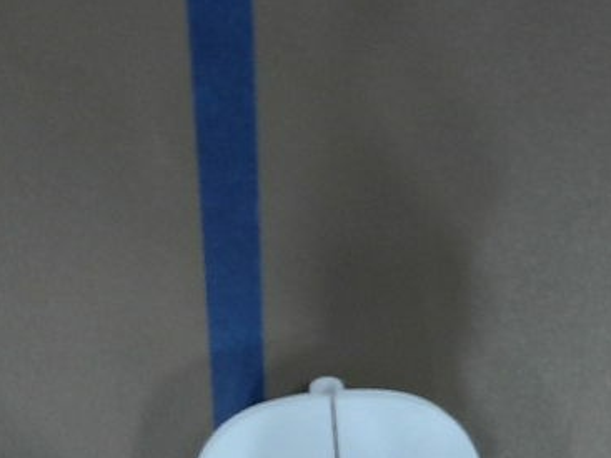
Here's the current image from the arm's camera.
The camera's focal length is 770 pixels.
- Compute the depth of the spot at pixel (x=17, y=9) in camera coordinates. Roughly is fine.
- 12 centimeters
- What is the depth value of the spot at pixel (x=445, y=432)? Roughly is fine.
- 13 centimeters
- Check whether the distance from the camera to the spot at pixel (x=478, y=192) exceeds 7 centimeters. (Y/N)
- Y
- The spot at pixel (x=515, y=363) to the spot at pixel (x=445, y=432), how far? Roughly is fine.
- 2 centimeters
- camera to the spot at pixel (x=515, y=363) distance pls
Roughly is fine.
- 15 centimeters
- please estimate depth for the spot at pixel (x=288, y=142)
Roughly is fine.
- 13 centimeters
